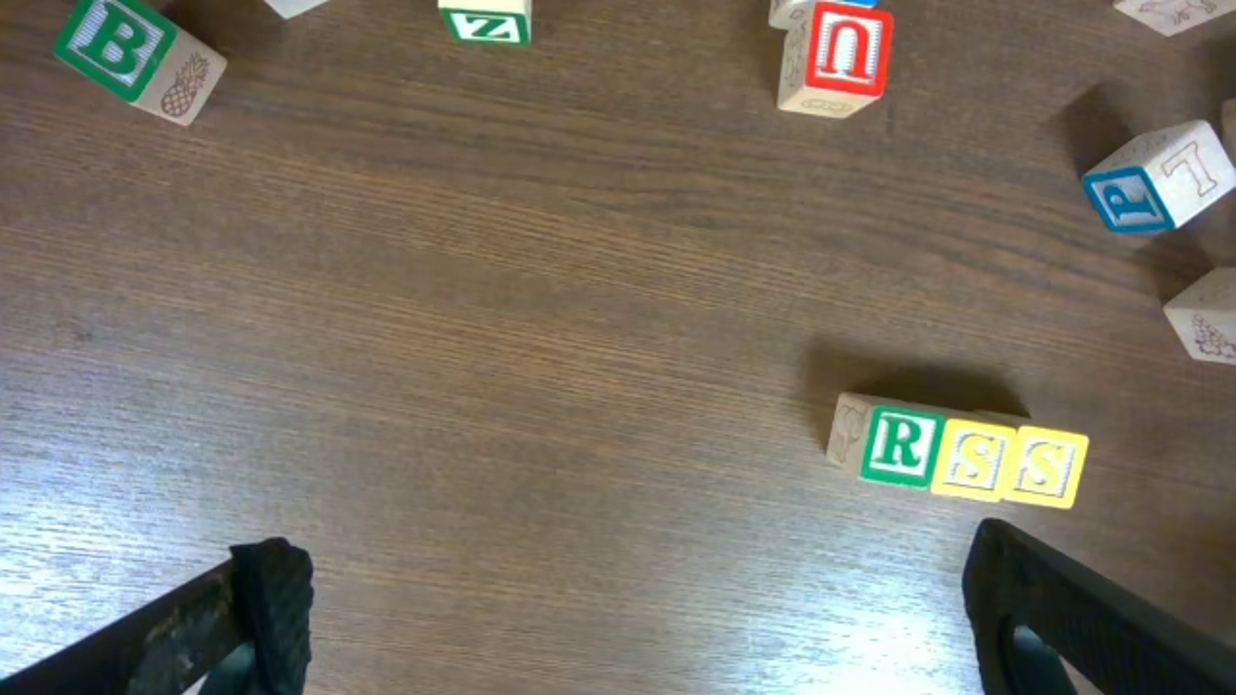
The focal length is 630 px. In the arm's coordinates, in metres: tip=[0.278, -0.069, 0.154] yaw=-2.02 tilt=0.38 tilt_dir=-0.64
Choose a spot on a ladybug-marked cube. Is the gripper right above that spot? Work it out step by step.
Ladybug-marked cube: pixel (1161, 180)
Going straight down, the gripper lands at: (586, 398)
Error right in the image ≈ 0.220 m
Error up in the image ≈ 0.089 m
Image right, in the arm's axes = (cos(yaw), sin(yaw)) = (cos(-2.02), sin(-2.02)) = (-0.434, -0.901)
Image up, in the arm's axes = (-sin(yaw), cos(yaw)) = (0.901, -0.434)
Move = error right · image right + error up · image up = 0.220 · (-0.434, -0.901) + 0.089 · (0.901, -0.434) = (-0.015, -0.237) m
New position = tip + move = (0.278, -0.069) + (-0.015, -0.237) = (0.263, -0.306) m
Length of the move = √((-0.015)² + (-0.237)²) = 0.237 m
Lined up (within 0.02 m)? 0.237 ≥ 0.02, so no
